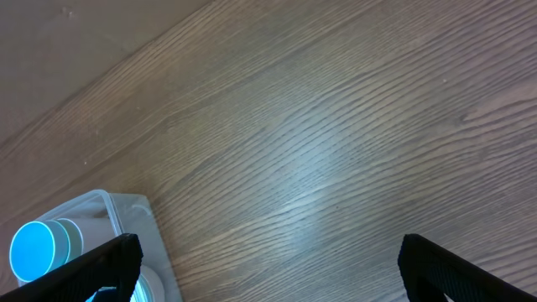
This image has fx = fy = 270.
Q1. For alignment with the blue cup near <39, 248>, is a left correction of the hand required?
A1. yes

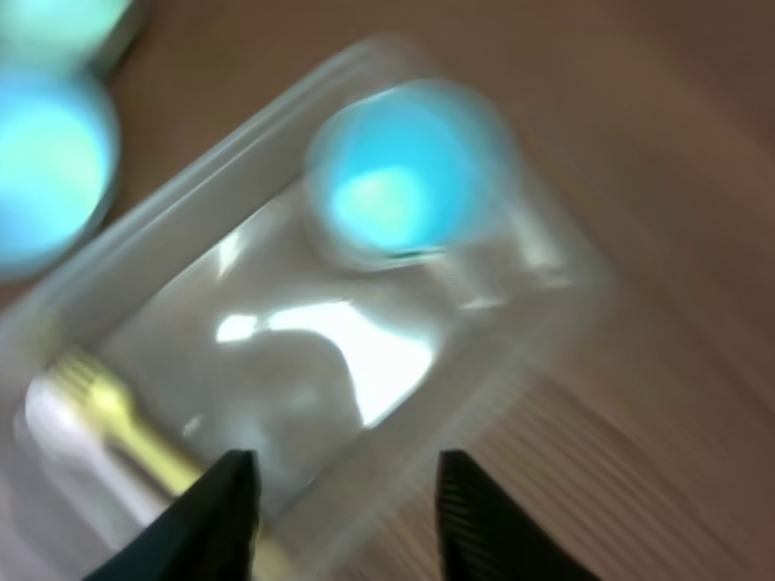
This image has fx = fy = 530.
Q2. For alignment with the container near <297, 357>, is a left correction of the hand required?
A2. yes

